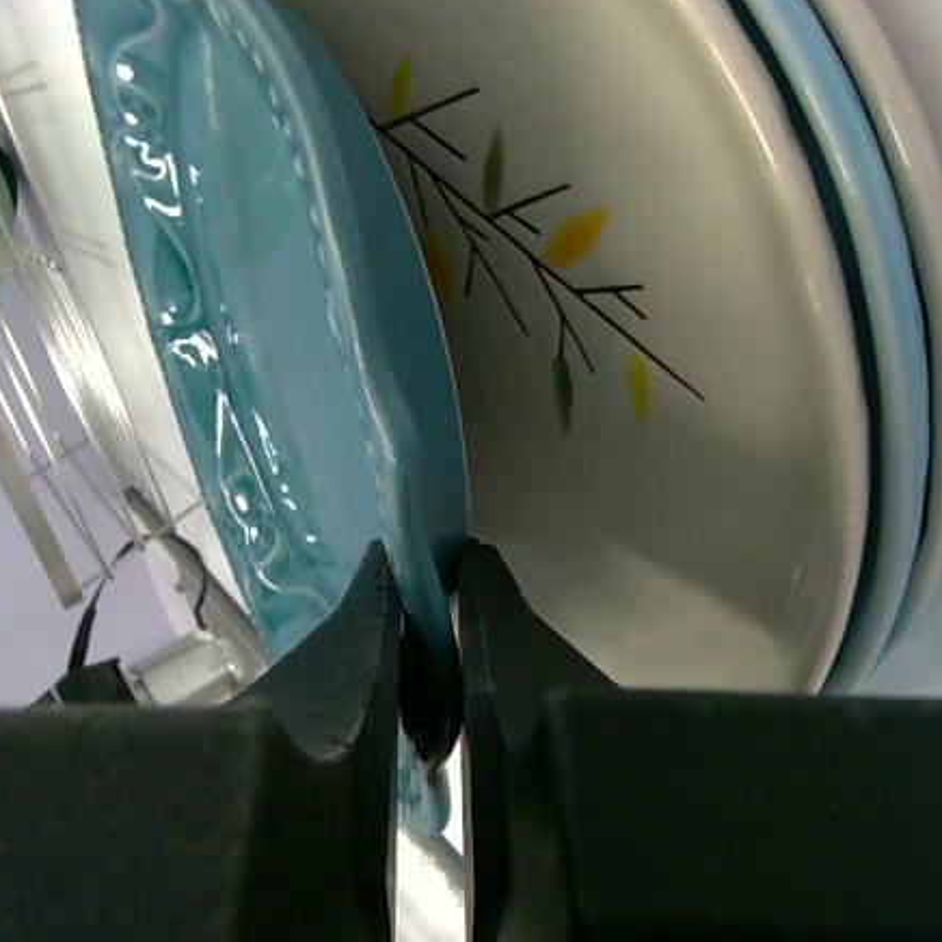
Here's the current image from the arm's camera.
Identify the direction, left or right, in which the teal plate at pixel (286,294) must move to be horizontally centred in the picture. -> Right
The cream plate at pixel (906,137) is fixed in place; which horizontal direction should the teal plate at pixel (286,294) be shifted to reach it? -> Right
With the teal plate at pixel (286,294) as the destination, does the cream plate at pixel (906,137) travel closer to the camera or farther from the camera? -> Farther
